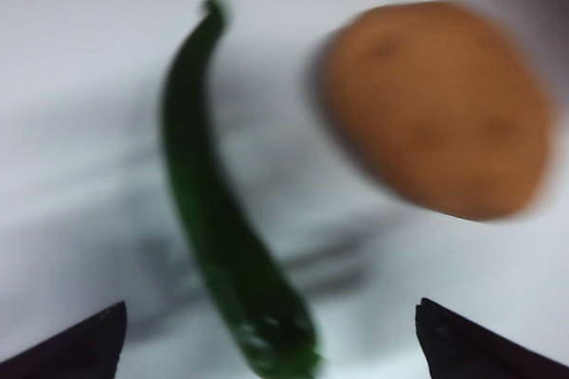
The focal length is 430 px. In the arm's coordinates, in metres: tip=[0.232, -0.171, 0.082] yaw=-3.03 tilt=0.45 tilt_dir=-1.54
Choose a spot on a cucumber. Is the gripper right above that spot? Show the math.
Cucumber: pixel (234, 251)
Spot straight below the gripper: (271, 308)
Gap right in the image ≈ -0.013 m
Gap up in the image ≈ 0.021 m
Image right, in the arm's axes = (cos(yaw), sin(yaw)) = (cos(-3.03), sin(-3.03)) = (-0.994, -0.111)
Image up, in the arm's axes = (-sin(yaw), cos(yaw)) = (0.111, -0.994)
Move = gap right × image right + gap up × image up = -0.013 × (-0.994, -0.111) + 0.021 × (0.111, -0.994) = (0.015, -0.019) m
Target = tip + move = (0.232, -0.171) + (0.015, -0.019) = (0.247, -0.190) m
Distance to move = √(0.015² + (-0.019)²) = 0.024 m
Lined up (within 0.02 m)? 0.024 ≥ 0.02, so no
